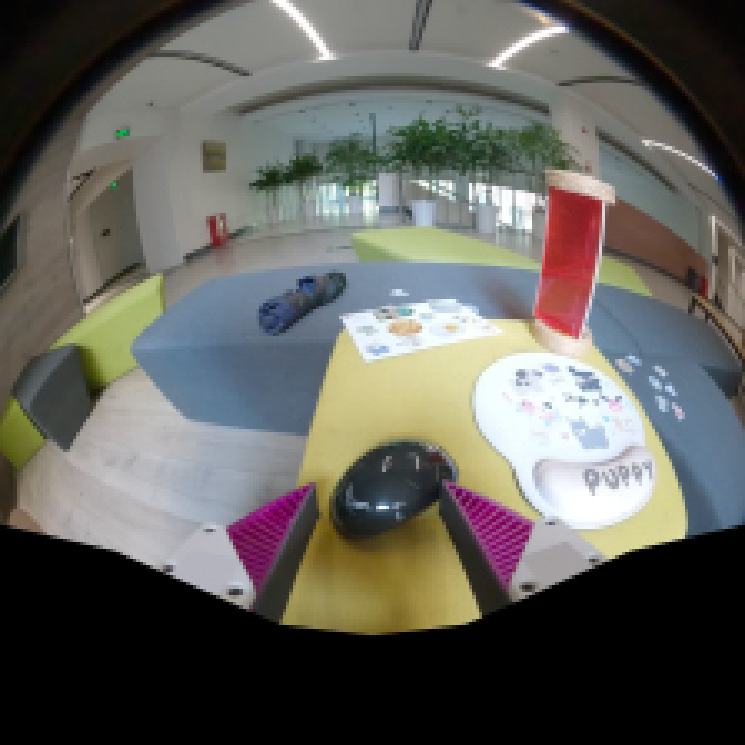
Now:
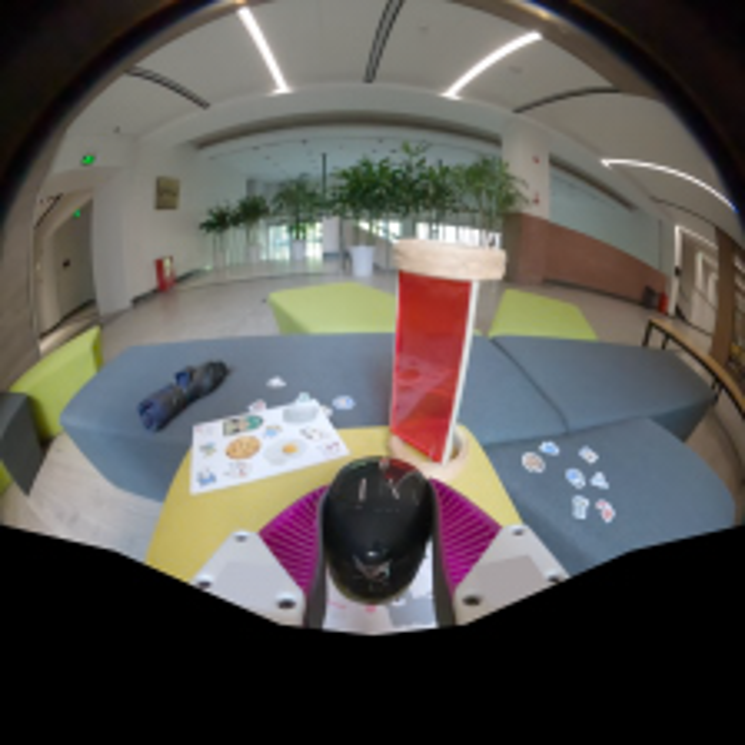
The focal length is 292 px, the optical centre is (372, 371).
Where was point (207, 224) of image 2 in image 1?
[258, 183]
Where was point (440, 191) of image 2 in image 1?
[497, 151]
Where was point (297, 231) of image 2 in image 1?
[352, 187]
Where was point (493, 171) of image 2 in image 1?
[546, 137]
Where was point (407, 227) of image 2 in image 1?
[463, 185]
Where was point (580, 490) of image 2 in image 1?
[659, 392]
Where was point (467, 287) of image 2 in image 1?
[599, 206]
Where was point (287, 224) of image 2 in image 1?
[341, 181]
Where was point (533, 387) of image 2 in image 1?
[612, 318]
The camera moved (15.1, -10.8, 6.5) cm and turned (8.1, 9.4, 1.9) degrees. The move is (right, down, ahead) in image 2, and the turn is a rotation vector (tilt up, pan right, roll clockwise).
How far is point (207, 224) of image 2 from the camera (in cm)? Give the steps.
In image 1: (258, 183)
Lens distortion: too large to triangulate
Depth ≈ 482.6 cm
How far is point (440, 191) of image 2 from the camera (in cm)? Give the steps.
In image 1: (497, 151)
Lens distortion: too large to triangulate
Depth ≈ 331.3 cm
